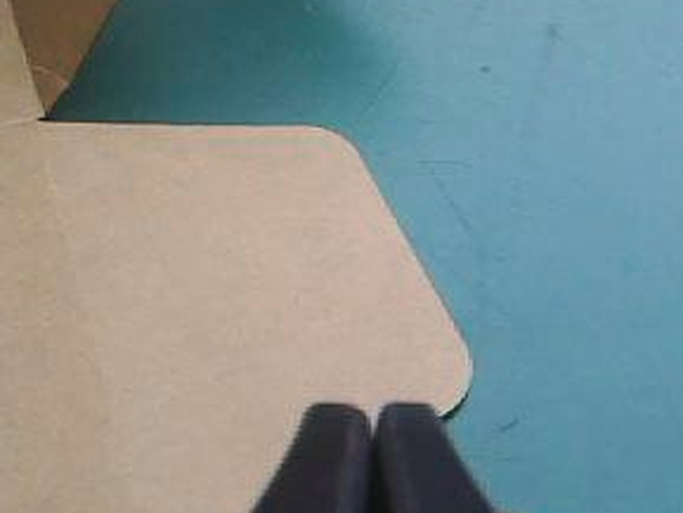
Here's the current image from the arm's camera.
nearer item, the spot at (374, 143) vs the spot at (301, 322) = spot at (301, 322)
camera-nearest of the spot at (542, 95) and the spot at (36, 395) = spot at (36, 395)
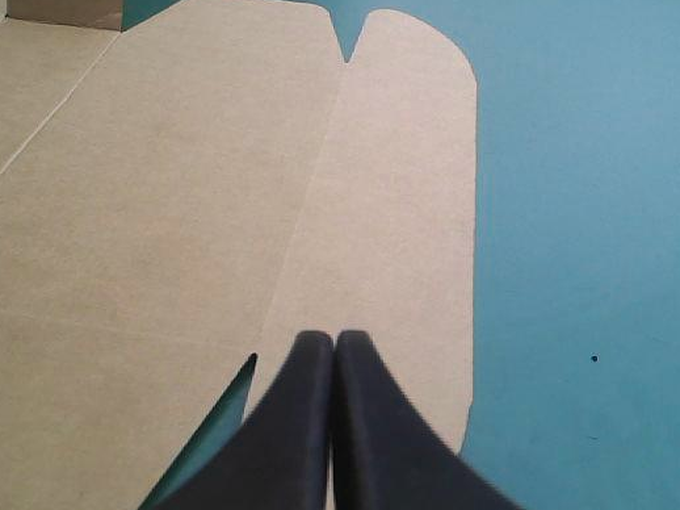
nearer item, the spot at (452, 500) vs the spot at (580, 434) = spot at (452, 500)
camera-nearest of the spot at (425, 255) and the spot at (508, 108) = spot at (425, 255)
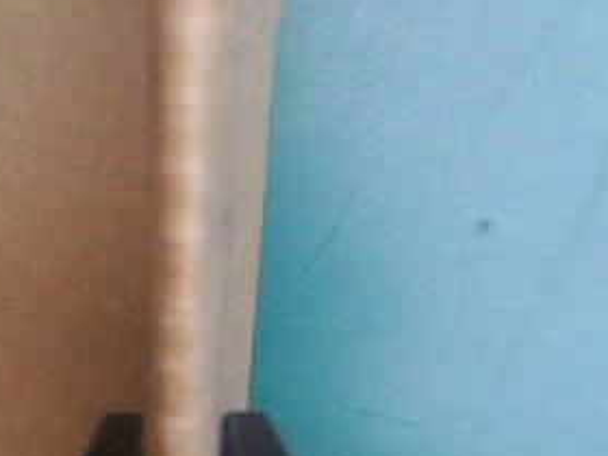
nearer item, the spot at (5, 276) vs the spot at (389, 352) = spot at (5, 276)
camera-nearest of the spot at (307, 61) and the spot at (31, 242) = spot at (31, 242)
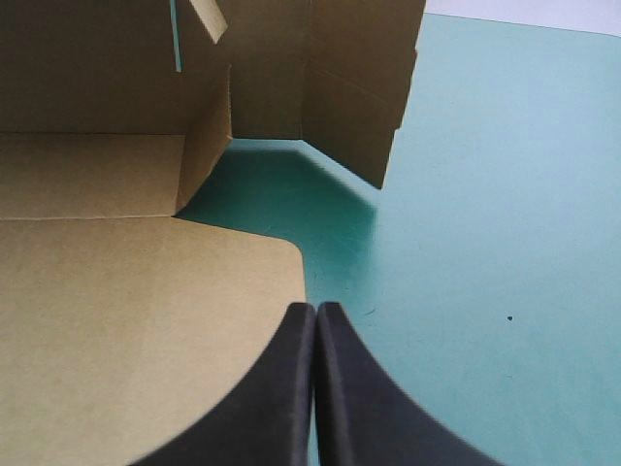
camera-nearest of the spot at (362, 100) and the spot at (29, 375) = spot at (29, 375)
